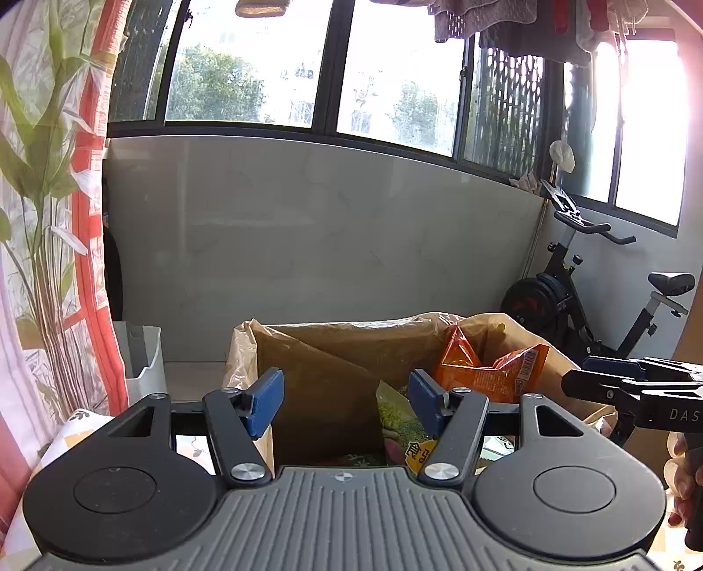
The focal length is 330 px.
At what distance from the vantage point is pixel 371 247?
1.463 m

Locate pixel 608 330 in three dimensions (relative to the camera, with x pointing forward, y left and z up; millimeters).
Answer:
(1282, -1358, -166)

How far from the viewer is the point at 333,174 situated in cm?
128.3

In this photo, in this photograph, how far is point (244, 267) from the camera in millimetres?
1310

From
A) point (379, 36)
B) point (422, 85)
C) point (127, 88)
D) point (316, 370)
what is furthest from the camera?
point (422, 85)

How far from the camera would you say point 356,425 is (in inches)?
13.24

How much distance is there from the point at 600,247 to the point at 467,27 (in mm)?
1263

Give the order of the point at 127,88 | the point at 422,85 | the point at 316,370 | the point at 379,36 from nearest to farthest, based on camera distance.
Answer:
the point at 316,370 → the point at 127,88 → the point at 379,36 → the point at 422,85

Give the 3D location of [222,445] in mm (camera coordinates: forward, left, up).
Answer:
(70, 30, -36)

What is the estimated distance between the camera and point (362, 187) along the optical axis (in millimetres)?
1344

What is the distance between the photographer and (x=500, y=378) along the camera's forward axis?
27.3 centimetres

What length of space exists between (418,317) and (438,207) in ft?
4.237

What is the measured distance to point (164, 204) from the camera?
110.8cm

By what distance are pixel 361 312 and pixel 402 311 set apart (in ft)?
0.732

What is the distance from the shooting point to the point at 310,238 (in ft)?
4.460

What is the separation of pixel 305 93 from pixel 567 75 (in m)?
1.829

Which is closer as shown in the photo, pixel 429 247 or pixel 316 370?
pixel 316 370

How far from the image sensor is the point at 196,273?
1249 mm

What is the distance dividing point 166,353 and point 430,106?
175.5 centimetres

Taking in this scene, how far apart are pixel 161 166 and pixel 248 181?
0.362 metres

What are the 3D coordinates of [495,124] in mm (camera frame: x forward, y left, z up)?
(1628, -909, 1037)
